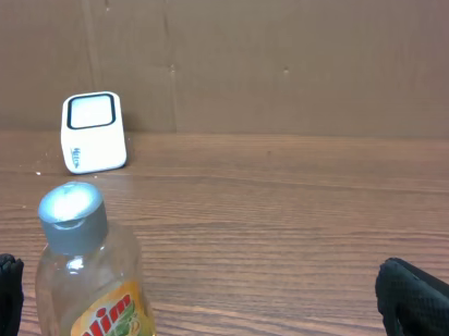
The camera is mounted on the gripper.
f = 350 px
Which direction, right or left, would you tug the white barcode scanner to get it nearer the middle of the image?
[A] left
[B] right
[B]
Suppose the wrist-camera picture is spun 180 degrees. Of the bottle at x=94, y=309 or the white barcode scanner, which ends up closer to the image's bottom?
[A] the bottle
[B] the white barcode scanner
[B]
